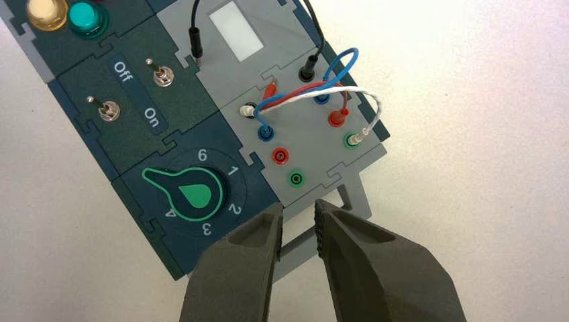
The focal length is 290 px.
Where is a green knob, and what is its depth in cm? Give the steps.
Pixel: (191, 191)
Edges: (183, 171), (184, 219)
Size in pixels = √((184 - 183)² + (219 - 171)²) = 48 px
Physical size ≈ 3.7 cm
Distance from the camera = focal length × physical size / size in pixels = 290 × 3.7 / 48 = 22.4 cm
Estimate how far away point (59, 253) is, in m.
0.319
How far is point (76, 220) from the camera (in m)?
0.320
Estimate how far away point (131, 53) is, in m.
0.239
